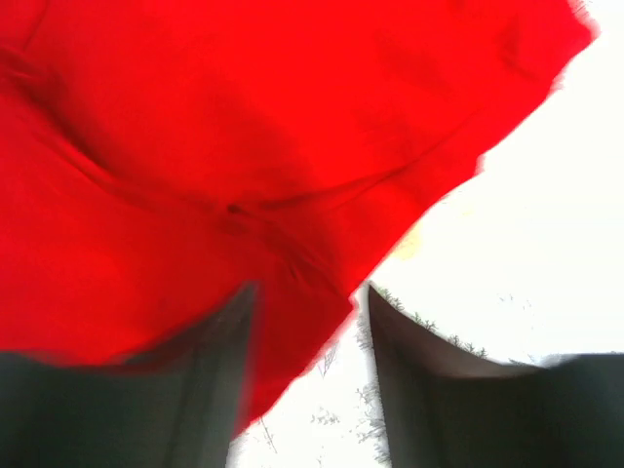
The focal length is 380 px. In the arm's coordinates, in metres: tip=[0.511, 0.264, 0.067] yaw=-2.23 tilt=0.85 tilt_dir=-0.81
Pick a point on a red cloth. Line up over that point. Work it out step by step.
Red cloth: pixel (196, 148)
Going straight down, the gripper lands at: (297, 275)
Gap right in the picture ≈ -0.046 m
Gap up in the picture ≈ 0.059 m
Picture right, in the arm's axes = (cos(yaw), sin(yaw)) = (cos(-2.23), sin(-2.23)) = (-0.612, -0.790)
Picture up, in the arm's axes = (-sin(yaw), cos(yaw)) = (0.790, -0.612)
Move = gap right * picture right + gap up * picture up = -0.046 * (-0.612, -0.790) + 0.059 * (0.790, -0.612) = (0.075, 0.000) m
Target = tip + move = (0.511, 0.264) + (0.075, 0.000) = (0.586, 0.264) m
Distance to move = sqrt(0.075^2 + 0.000^2) = 0.075 m
Already lined up (within 0.02 m)? 0.075 >= 0.02, so no
